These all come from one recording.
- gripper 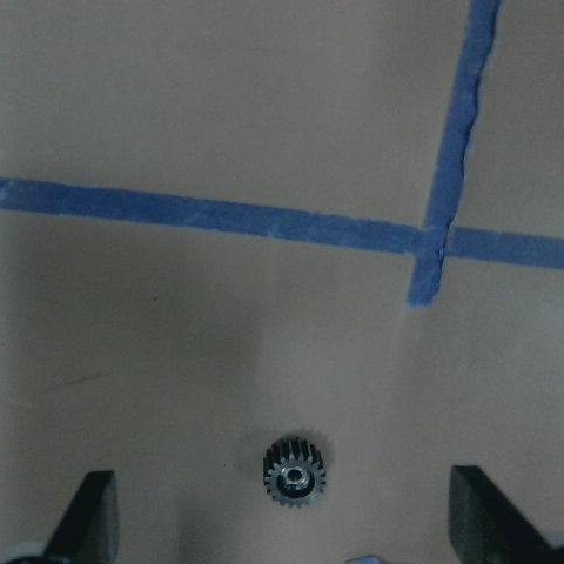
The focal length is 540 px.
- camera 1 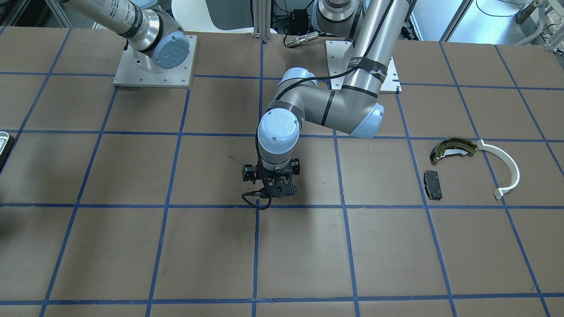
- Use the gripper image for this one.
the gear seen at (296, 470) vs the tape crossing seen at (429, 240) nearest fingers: the gear
